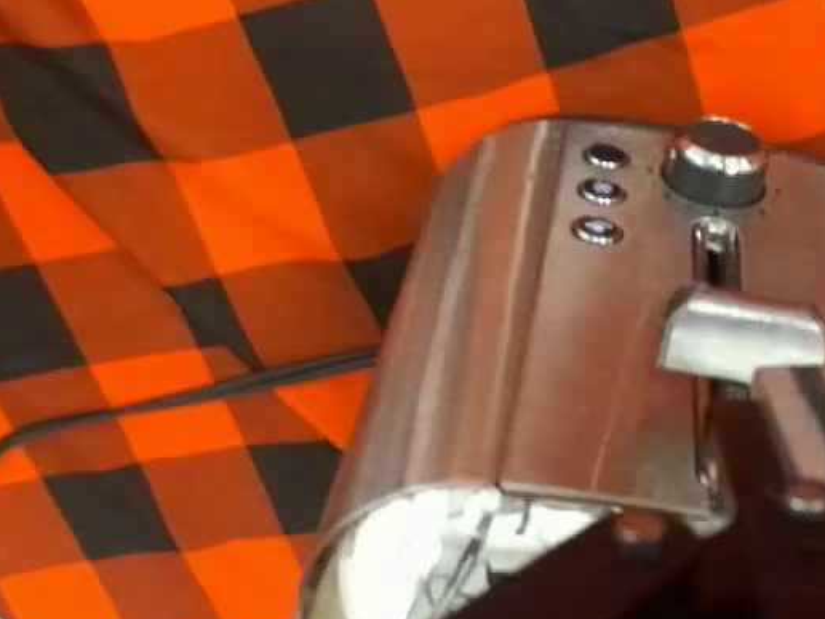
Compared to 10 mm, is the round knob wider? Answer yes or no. yes
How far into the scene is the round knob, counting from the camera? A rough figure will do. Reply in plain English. It's about 291 mm away.
